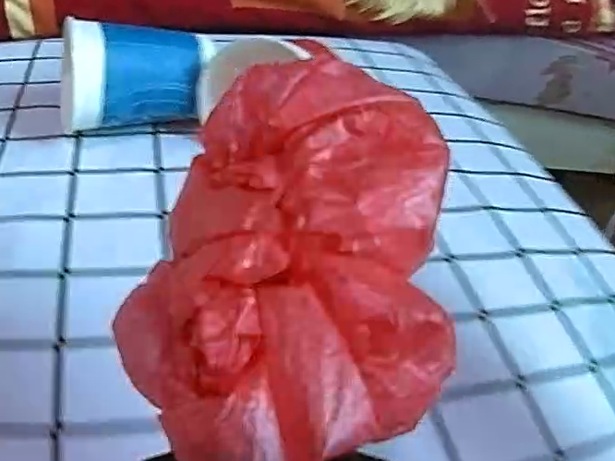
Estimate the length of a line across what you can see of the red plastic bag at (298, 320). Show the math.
True size ≈ 5.5 cm
Edges: (168, 260), (440, 386)
Size in pixels = √((440 - 168)² + (386 - 260)²) = 300 px
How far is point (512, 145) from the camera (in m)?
0.383
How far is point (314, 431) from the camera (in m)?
0.087
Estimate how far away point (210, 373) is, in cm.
9.0
